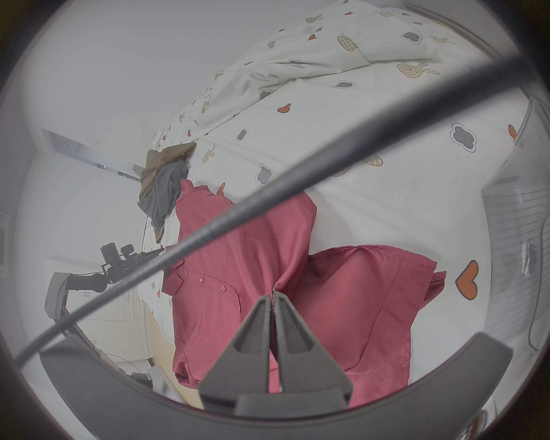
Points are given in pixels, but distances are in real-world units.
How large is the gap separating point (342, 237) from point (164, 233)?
683 millimetres

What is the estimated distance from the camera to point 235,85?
368 millimetres

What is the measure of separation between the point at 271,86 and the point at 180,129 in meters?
0.729

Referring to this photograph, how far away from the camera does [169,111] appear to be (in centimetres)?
85.0

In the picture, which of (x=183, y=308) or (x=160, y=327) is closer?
(x=183, y=308)

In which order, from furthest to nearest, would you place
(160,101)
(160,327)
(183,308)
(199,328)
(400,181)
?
(160,101)
(160,327)
(183,308)
(199,328)
(400,181)

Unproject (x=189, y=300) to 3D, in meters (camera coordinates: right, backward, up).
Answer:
(-0.217, -0.320, -0.204)

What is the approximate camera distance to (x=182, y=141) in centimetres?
74.5

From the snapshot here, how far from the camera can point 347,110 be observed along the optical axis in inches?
8.02

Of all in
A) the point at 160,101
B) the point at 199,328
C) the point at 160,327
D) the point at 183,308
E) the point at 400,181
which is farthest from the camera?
the point at 160,101

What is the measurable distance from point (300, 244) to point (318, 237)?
4.8cm

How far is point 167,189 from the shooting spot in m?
0.514

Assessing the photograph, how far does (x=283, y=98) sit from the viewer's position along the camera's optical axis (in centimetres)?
31.0

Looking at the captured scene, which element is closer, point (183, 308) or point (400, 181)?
point (400, 181)

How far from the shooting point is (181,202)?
351 millimetres

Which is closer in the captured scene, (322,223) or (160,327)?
(322,223)

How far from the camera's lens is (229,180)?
13.83 inches

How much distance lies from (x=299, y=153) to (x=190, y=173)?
0.492m

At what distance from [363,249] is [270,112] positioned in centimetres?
36.6

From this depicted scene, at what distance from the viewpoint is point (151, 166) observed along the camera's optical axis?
21.06 inches

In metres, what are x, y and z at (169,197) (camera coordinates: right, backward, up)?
(-0.432, -0.534, 0.094)

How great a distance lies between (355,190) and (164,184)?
65.1 centimetres

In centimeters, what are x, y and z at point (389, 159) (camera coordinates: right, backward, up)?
(15.1, -15.6, 8.0)
